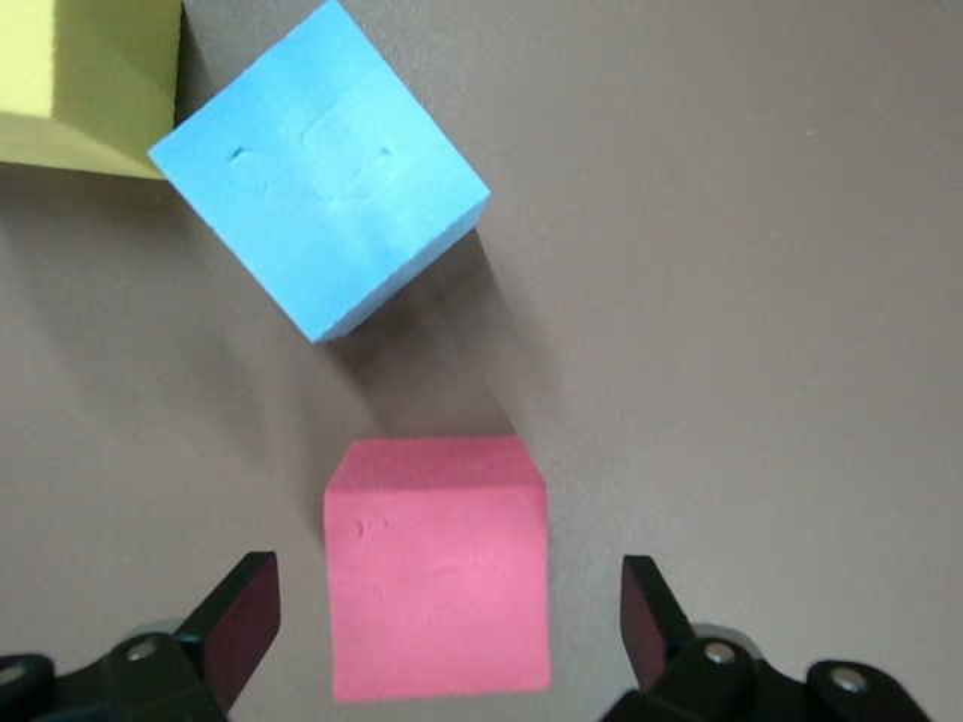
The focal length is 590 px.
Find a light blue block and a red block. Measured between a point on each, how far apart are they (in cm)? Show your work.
Light blue block: at (319, 166), depth ≈ 14.4 cm
Red block: at (437, 570), depth ≈ 15.6 cm
Offset in the image plane ≈ 10.8 cm
Depth offset = 15.6 - 14.4 = 1.2 cm
Distance = √(offset in the image plane² + depth offset²) = √(10.8² + 1.2²) = 10.9 cm
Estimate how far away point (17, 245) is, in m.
0.194
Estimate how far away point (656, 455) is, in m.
0.220
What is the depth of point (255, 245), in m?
0.144
